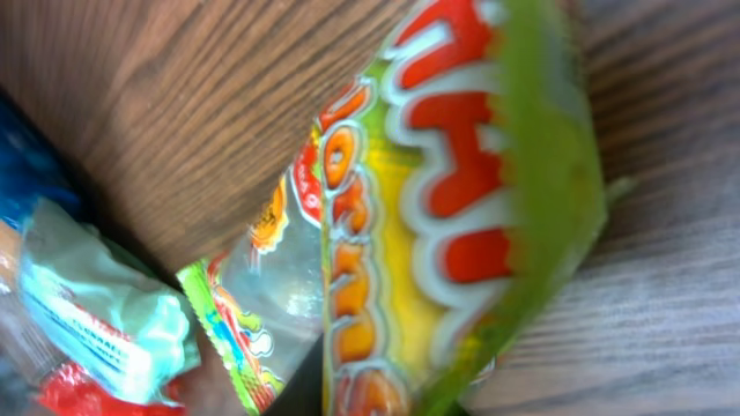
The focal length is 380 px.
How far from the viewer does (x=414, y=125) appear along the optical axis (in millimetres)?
64

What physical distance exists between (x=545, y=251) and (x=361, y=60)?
0.072 m

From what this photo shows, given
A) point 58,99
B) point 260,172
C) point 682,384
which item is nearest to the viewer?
point 682,384

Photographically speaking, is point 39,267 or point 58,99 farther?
point 58,99

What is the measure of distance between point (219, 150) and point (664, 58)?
138 mm

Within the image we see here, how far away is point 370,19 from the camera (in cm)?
9.8

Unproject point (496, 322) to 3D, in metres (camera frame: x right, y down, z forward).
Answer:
(0.019, 0.017, 0.056)

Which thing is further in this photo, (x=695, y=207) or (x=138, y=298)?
(x=138, y=298)

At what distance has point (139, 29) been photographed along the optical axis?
0.145 meters

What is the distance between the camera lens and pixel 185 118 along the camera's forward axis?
0.490 feet

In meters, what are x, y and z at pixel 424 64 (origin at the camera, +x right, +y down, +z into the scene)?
(0.010, -0.025, 0.066)

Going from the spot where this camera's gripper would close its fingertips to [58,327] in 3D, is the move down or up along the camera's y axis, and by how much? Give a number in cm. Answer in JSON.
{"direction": "down", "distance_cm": 2.5}

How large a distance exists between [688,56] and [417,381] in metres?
0.077

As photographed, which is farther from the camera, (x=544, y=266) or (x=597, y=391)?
(x=597, y=391)

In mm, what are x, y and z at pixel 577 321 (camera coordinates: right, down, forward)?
(56, 31, 99)

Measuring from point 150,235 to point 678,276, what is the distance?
0.217 metres

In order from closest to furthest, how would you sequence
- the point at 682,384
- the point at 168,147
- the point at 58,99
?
the point at 682,384 → the point at 168,147 → the point at 58,99

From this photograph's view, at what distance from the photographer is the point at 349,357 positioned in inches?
2.49

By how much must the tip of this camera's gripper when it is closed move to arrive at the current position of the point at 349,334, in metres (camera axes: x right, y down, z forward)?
(-0.003, -0.013, -0.030)

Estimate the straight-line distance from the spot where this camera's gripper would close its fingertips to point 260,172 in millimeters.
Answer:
75

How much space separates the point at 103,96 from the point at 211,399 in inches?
7.31

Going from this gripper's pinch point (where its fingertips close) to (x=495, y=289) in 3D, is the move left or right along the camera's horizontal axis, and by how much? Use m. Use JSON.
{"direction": "right", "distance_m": 0.019}

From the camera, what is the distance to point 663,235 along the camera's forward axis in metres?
0.082

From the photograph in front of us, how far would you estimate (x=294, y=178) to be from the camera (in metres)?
0.103

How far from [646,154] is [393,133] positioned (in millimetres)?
56

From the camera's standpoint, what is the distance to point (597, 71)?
7.8cm

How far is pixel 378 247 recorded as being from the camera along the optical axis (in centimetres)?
6.4
